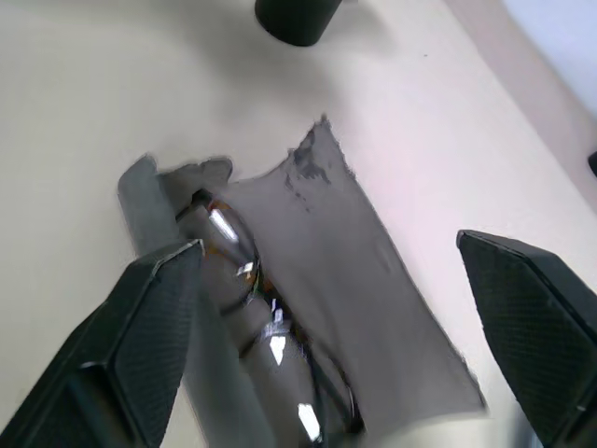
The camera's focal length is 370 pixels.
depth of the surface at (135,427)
6.2 cm
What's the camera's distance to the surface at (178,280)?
8.3 cm
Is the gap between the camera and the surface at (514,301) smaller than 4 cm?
no
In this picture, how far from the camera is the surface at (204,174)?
18.5 cm
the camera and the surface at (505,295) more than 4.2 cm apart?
yes
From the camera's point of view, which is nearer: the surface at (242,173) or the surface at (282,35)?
the surface at (242,173)
